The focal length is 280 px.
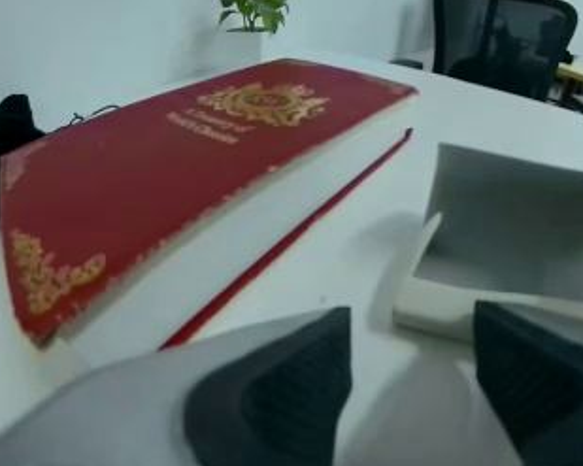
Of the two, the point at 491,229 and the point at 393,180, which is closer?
the point at 491,229

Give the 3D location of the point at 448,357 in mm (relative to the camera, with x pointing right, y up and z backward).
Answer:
(58, -53, -102)

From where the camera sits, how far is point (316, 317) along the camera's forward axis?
0.314 feet

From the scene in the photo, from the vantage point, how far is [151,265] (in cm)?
10.3

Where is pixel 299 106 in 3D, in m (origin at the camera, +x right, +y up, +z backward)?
(0.001, 0.084, -0.185)

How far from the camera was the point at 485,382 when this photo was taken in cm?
8.3

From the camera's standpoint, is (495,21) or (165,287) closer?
(165,287)

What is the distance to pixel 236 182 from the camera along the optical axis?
122 mm

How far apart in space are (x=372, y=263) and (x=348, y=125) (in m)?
0.080

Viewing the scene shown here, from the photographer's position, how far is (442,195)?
13.1 centimetres

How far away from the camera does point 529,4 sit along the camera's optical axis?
1.599 feet

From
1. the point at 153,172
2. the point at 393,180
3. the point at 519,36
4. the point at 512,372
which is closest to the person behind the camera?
the point at 512,372

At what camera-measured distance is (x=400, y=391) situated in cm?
9.7

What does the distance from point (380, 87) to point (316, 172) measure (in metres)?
0.113

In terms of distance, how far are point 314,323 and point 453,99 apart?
366mm

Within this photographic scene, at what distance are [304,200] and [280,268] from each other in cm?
3.8

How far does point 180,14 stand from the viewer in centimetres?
34.6

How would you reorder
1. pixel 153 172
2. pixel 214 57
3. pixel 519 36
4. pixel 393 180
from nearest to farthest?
pixel 153 172, pixel 393 180, pixel 214 57, pixel 519 36

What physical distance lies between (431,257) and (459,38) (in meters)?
0.945

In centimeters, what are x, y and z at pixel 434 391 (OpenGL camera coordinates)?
(4.8, -6.2, -9.4)

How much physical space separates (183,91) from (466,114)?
30.3 centimetres

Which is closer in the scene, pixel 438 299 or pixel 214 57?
pixel 438 299

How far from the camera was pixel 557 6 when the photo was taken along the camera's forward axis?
43.1 centimetres
